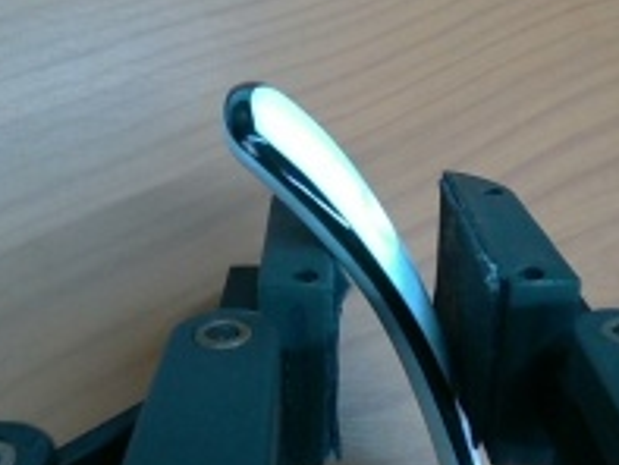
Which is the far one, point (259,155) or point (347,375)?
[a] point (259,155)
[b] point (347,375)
[b] point (347,375)
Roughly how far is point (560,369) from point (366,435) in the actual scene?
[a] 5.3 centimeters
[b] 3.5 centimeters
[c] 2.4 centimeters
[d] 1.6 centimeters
[a] 5.3 centimeters
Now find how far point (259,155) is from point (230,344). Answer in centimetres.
2.1 centimeters
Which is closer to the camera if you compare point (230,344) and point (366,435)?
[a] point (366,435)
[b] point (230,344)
[b] point (230,344)
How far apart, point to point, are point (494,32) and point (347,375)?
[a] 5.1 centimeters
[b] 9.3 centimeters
[b] 9.3 centimeters
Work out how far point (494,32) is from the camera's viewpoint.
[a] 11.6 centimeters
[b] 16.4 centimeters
[b] 16.4 centimeters
